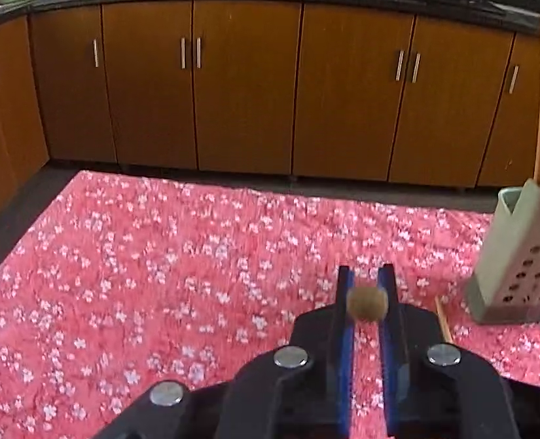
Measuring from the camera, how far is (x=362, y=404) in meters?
0.256

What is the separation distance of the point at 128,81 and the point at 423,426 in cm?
157.5

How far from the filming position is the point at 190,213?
429mm

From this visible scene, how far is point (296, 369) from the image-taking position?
7.8 cm

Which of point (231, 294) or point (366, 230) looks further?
point (366, 230)

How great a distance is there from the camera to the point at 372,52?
124.2cm

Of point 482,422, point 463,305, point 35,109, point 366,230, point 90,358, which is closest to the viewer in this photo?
point 482,422

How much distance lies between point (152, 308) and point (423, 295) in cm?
23.5

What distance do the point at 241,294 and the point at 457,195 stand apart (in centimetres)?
145.4

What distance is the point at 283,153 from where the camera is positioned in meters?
1.533

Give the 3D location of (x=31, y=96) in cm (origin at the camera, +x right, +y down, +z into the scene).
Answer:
(-106.9, -47.9, 147.2)

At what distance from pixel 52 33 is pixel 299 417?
1.730 meters

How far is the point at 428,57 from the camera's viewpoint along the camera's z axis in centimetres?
122.0

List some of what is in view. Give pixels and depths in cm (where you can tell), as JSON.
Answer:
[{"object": "red floral cloth", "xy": [139, 277], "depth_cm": 35.4}, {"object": "wooden chopstick", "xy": [368, 303]}]

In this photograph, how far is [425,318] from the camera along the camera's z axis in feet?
0.296

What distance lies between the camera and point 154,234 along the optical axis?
1.314ft

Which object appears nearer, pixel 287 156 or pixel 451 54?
pixel 451 54

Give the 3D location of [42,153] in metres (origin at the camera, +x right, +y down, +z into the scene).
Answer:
(-1.069, -0.262, 1.626)
